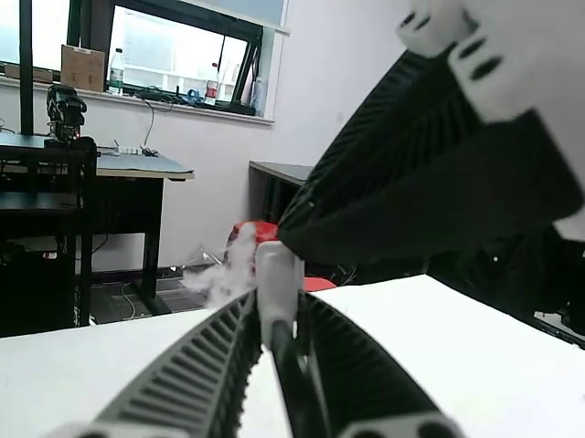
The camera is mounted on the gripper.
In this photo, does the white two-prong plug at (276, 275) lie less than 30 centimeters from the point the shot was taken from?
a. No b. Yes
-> b
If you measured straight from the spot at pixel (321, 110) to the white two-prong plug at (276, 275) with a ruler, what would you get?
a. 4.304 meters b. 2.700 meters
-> b
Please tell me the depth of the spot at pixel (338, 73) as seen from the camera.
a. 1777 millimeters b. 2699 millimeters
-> b
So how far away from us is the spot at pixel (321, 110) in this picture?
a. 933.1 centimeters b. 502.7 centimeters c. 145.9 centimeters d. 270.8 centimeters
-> d
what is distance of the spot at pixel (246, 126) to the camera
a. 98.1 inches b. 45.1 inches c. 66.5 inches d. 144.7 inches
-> a
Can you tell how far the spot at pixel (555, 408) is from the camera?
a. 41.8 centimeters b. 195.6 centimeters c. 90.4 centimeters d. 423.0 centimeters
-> a
